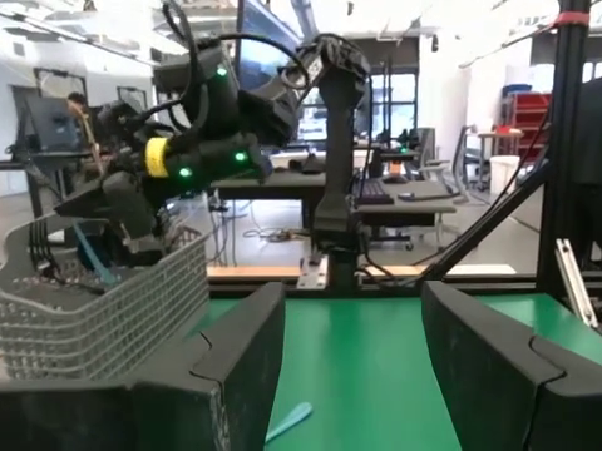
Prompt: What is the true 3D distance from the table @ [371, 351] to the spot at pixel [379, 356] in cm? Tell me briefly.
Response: Straight line: 1.7 cm.

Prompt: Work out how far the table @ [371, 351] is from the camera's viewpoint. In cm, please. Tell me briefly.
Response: Roughly 53.9 cm from the viewpoint.

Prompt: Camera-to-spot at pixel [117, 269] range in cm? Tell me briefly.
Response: Somewhere near 52.1 cm.

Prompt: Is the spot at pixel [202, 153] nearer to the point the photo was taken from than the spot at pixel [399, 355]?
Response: yes

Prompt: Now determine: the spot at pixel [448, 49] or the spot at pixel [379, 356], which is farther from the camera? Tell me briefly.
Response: The more distant is the spot at pixel [448, 49].

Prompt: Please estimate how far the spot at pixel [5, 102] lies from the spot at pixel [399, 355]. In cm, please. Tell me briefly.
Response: Best guess: 577.0 cm.

